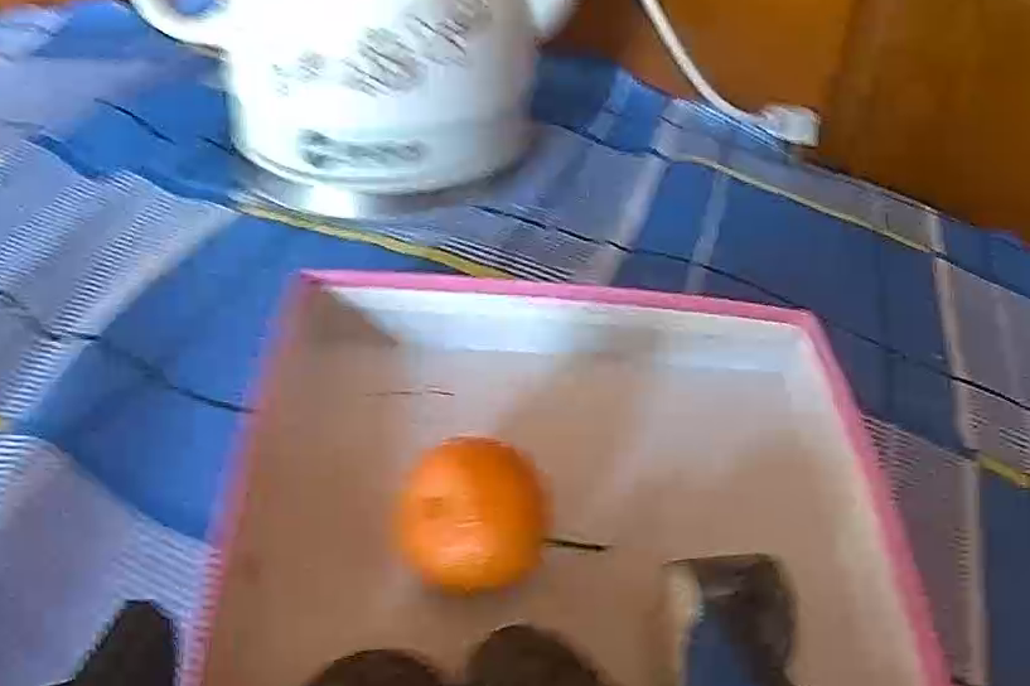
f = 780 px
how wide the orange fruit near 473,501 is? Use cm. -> 3.9 cm
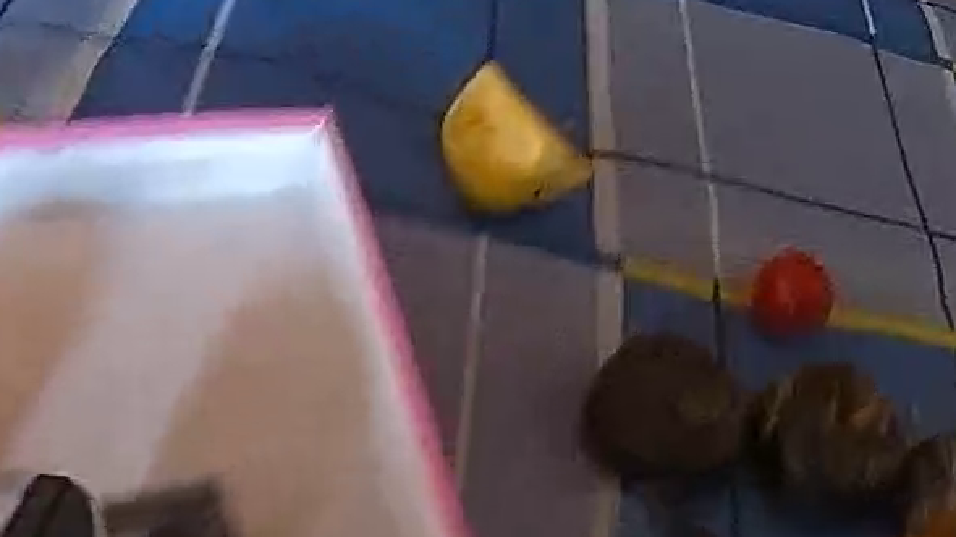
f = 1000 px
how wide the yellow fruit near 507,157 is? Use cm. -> 4.0 cm
